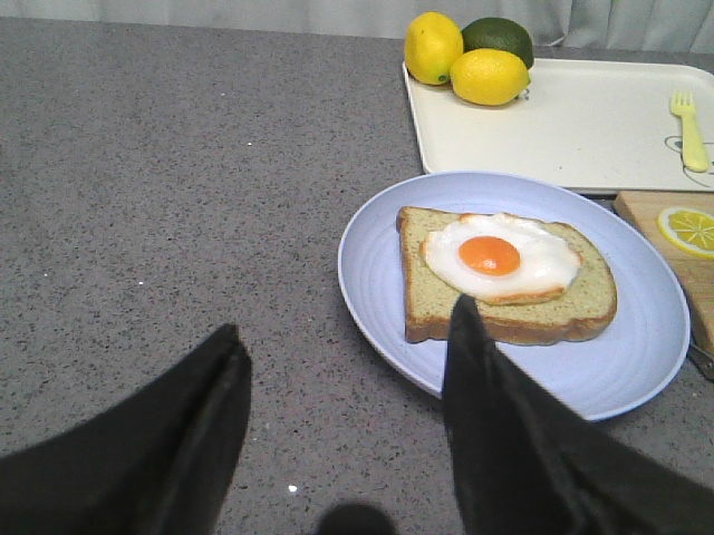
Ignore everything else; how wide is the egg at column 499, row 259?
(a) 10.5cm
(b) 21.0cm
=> (a) 10.5cm
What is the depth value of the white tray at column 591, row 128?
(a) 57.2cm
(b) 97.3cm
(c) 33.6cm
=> (a) 57.2cm
